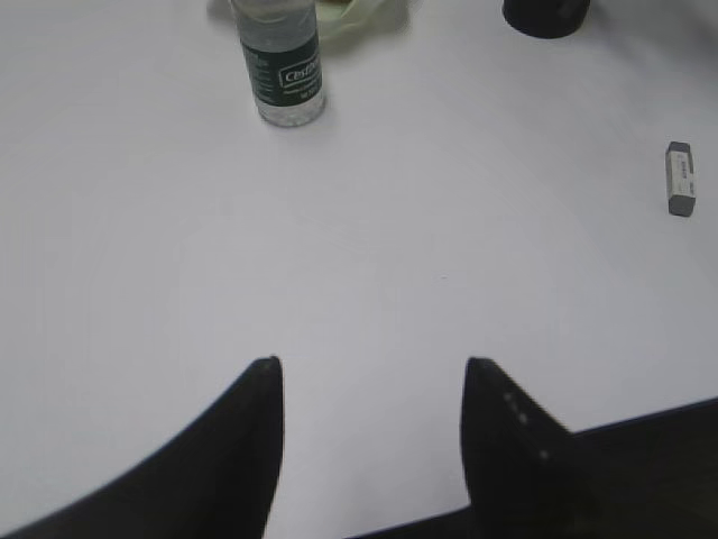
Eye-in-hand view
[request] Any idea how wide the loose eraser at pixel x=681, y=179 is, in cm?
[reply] 2.0 centimeters
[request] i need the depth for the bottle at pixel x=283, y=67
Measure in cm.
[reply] The bottle at pixel x=283, y=67 sits about 41.1 centimeters away.
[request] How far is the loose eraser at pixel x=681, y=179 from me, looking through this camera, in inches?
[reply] About 16.4 inches from the camera.
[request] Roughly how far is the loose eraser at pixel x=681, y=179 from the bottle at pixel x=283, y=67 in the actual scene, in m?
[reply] Estimated: 0.309 meters.
